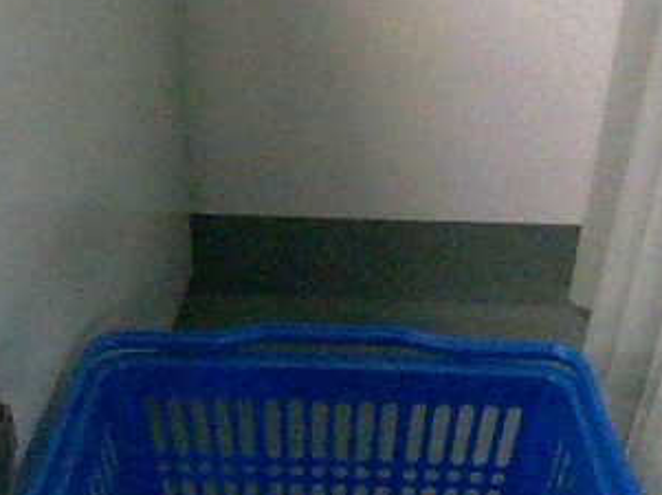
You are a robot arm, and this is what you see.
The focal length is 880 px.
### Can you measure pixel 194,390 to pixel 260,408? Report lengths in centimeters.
Best guess: 4.6 centimeters.

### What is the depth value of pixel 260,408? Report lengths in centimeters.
Approximately 58.3 centimeters.

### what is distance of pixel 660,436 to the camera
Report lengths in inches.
Estimated at 26.1 inches.

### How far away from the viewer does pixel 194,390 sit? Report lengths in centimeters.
I'd estimate 57.0 centimeters.

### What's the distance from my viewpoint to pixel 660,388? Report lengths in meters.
About 0.665 meters.

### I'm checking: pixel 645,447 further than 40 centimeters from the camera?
yes

